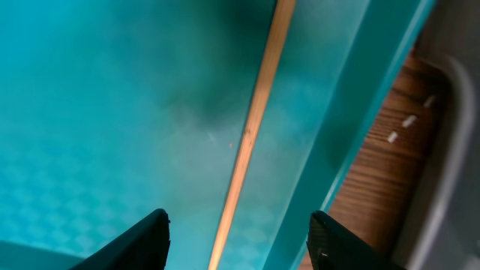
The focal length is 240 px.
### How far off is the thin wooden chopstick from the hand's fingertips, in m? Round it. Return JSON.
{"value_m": 0.05}

